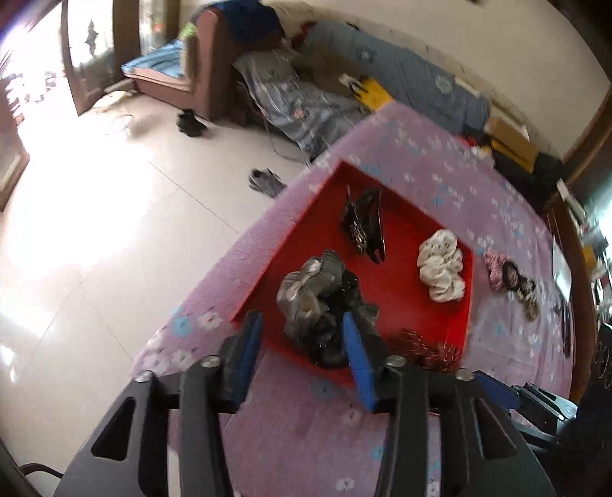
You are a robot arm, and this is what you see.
**Question:** How distant is the grey scrunchie @ 318,302 from the spot at 183,259?
A: 25in
B: 15in
C: 9in
D: 40in
**Answer:** D

**Question:** What depth would a depth sensor at the camera report for the grey scrunchie @ 318,302?
A: 13in
B: 49in
C: 6in
D: 25in
**Answer:** C

**Question:** depth of the spot at 471,252
A: 31in
B: 18in
C: 52in
D: 11in
**Answer:** D

**Question:** What's the camera depth reading for the spot at 183,259?
A: 62in
B: 39in
**Answer:** B

**Question:** Please report the distance between the lens and the spot at 349,393.
A: 4in
B: 36in
C: 17in
D: 8in
**Answer:** D

**Question:** Estimate the real-world distance between the spot at 471,252 and the spot at 340,308.
A: 4in
B: 6in
C: 15in
D: 10in
**Answer:** D

**Question:** The spot at 360,127 from the spot at 349,393, distance?
A: 4in
B: 18in
C: 9in
**Answer:** B

